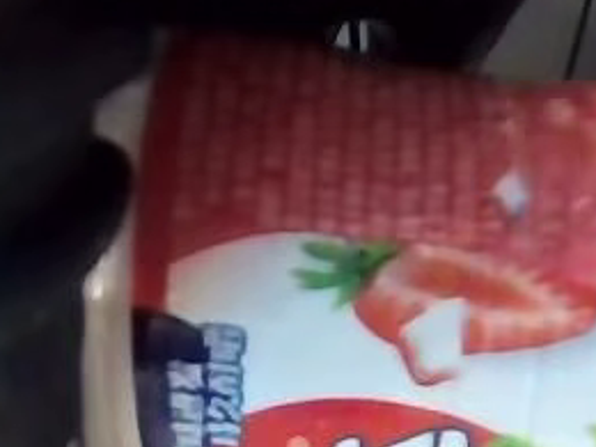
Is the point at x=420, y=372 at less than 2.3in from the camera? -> No.
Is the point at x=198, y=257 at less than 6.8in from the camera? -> Yes.
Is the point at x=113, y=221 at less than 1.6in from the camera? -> No.
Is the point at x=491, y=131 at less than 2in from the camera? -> No.
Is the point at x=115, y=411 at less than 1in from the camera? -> No.
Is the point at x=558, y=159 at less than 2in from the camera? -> No.
